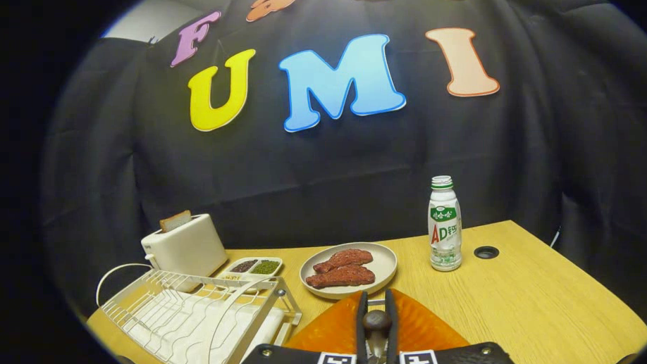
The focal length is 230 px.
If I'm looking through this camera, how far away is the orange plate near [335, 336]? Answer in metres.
0.082
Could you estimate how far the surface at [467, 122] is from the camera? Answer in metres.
0.507
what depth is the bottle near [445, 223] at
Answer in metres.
0.341
